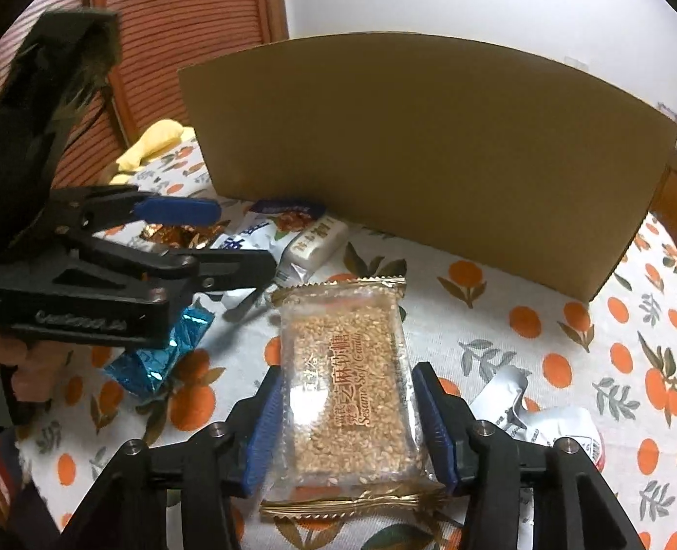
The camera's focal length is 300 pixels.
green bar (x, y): green bar not visible
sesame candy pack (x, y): (351, 386)
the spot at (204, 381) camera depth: 5.1 in
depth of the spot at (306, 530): 3.2 in
